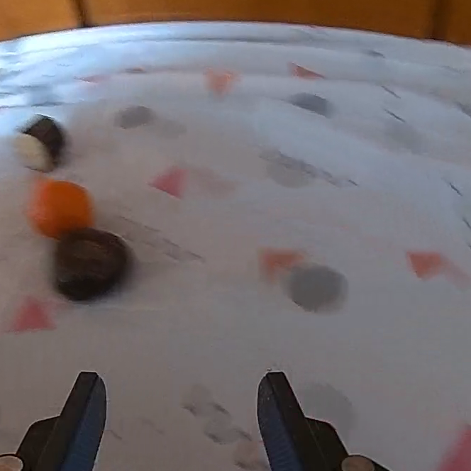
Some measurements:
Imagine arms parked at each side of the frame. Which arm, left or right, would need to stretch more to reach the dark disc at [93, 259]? Right
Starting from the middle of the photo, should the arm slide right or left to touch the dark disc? Left
